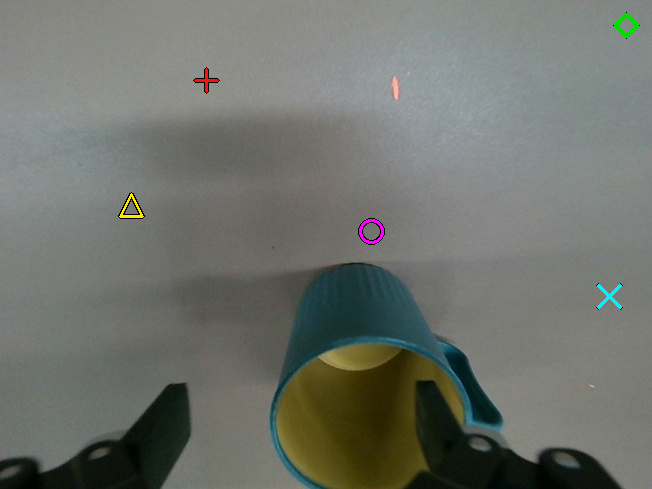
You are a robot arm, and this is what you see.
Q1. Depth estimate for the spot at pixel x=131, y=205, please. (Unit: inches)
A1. 9.0

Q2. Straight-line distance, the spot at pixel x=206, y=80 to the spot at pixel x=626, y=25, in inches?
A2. 8.6

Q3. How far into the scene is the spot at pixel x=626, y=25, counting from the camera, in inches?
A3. 7.9

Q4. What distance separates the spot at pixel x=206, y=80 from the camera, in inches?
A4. 8.3

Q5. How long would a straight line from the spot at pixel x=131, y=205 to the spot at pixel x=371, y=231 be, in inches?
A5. 5.5

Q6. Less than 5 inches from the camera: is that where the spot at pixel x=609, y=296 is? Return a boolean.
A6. False

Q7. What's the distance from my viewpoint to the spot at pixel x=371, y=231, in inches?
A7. 9.1

